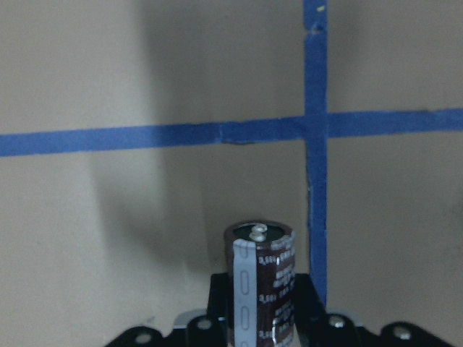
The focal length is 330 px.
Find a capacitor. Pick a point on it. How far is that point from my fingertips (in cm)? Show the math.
Where the fingertips would meet: pixel (259, 294), depth ≈ 16.0 cm
Capacitor: pixel (259, 246), depth ≈ 13.5 cm
Forward = object depth - fingertip depth = 13.5 - 16.0 = -2.5 cm
Right of the fingertips ≈ -0.2 cm
Down from the fingertips ≈ -2.9 cm
Total distance = sqrt(forward^2 + right^2 + down^2) = sqrt((-2.5)^2 + (-0.2)^2 + (-2.9)^2) = 3.8 cm
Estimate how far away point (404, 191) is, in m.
0.162
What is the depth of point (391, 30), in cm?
14.6
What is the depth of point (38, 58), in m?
0.144
